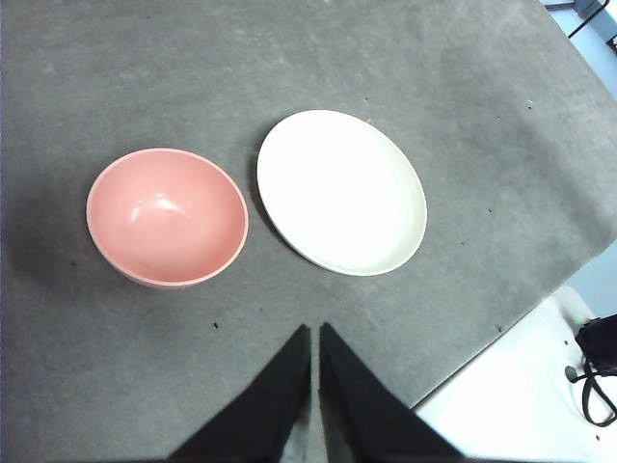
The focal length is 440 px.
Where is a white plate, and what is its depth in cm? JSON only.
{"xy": [341, 192], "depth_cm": 48.8}
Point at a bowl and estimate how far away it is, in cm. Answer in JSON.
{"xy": [168, 216], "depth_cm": 39.9}
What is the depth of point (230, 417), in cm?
7.8
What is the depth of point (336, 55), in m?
0.596
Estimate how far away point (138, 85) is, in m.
0.450
